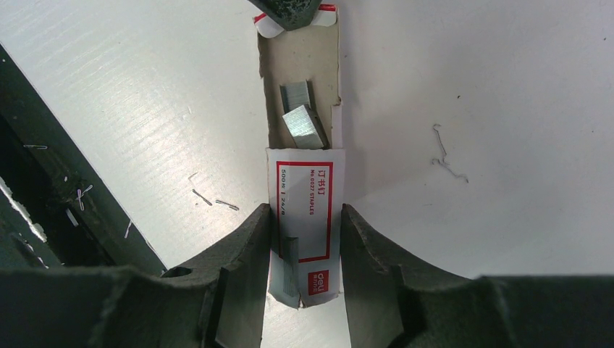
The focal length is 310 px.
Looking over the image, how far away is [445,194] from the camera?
0.515ft

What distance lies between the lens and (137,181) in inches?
6.12

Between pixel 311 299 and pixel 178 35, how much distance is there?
136mm

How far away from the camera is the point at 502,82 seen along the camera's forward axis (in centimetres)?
15.0

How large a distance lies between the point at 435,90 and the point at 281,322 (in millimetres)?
143

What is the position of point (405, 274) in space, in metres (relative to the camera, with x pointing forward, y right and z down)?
(0.071, 0.022, 0.023)

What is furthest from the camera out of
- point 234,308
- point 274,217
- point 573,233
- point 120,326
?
point 573,233

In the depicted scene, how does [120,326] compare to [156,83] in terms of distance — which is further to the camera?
[156,83]

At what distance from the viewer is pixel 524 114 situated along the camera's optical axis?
0.15 meters

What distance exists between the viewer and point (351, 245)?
0.348ft

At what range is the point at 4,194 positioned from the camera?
153 mm

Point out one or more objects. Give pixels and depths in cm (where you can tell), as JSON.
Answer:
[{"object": "inner tray", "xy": [297, 77], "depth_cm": 14.6}, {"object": "bent wire", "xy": [440, 143]}, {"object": "black base rail", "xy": [43, 181], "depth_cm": 15.9}]

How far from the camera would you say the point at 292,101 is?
5.78 inches

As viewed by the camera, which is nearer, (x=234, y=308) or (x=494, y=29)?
(x=234, y=308)

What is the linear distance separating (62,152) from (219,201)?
84 mm

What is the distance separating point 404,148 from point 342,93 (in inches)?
1.62

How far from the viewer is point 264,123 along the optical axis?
5.98 inches

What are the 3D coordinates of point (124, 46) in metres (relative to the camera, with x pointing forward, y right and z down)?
(0.147, -0.089, -0.061)
